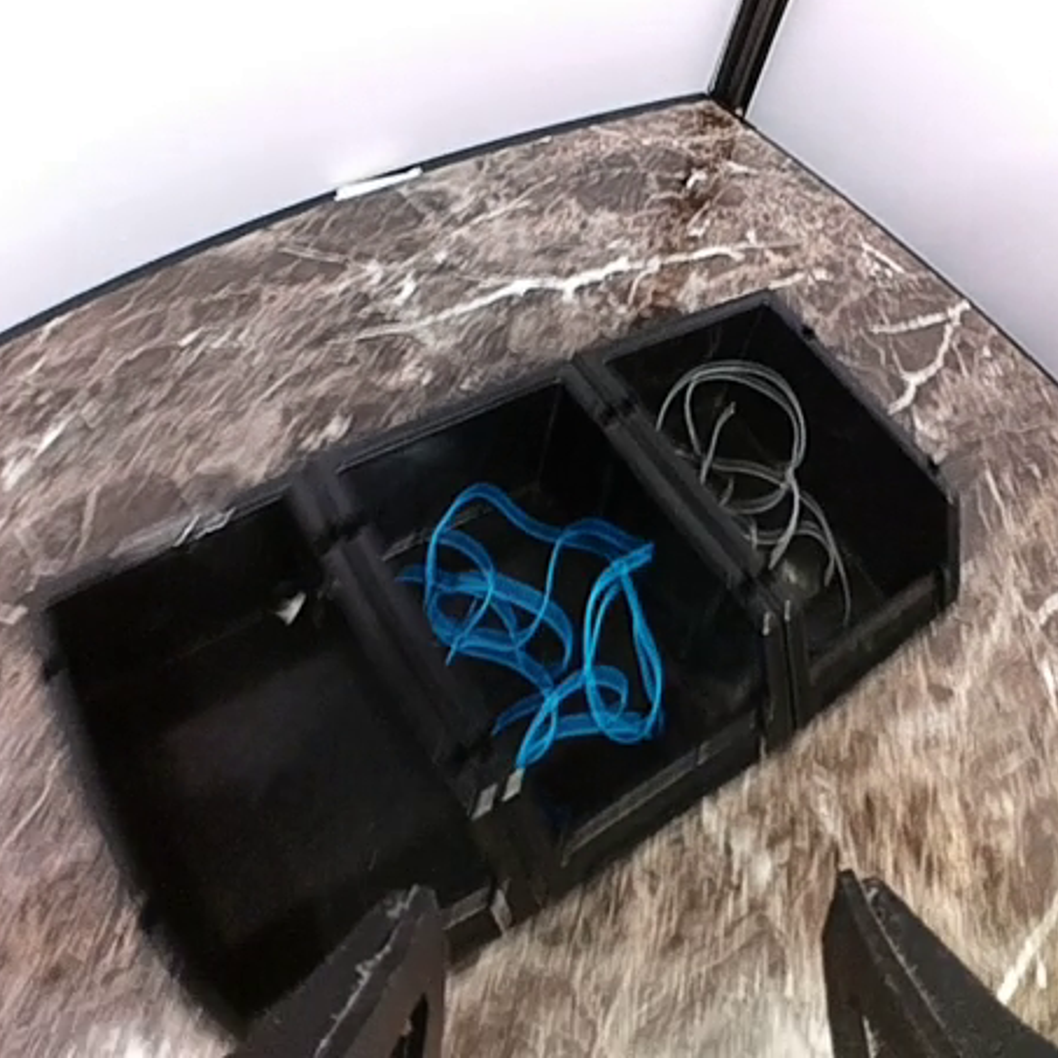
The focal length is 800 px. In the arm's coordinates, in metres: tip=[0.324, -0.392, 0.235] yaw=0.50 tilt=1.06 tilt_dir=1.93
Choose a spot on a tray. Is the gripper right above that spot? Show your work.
Tray: at (860, 638)
Spot straight below the gripper: (502, 973)
Gap right in the picture ≈ 0.141 m
Gap up in the picture ≈ 0.133 m
Picture right, in the arm's axes = (cos(yaw), sin(yaw)) = (cos(0.50), sin(0.50)) = (0.878, 0.479)
Picture up, in the arm's axes = (-sin(yaw), cos(yaw)) = (-0.479, 0.878)
Move = gap right · picture right + gap up · picture up = 0.141 · (0.878, 0.479) + 0.133 · (-0.479, 0.878) = (0.060, 0.184) m
New position = tip + move = (0.324, -0.392) + (0.060, 0.184) = (0.384, -0.208) m
Distance to move = √(0.060² + 0.184²) = 0.194 m
Lined up (within 0.02 m)? 0.194 ≥ 0.02, so no
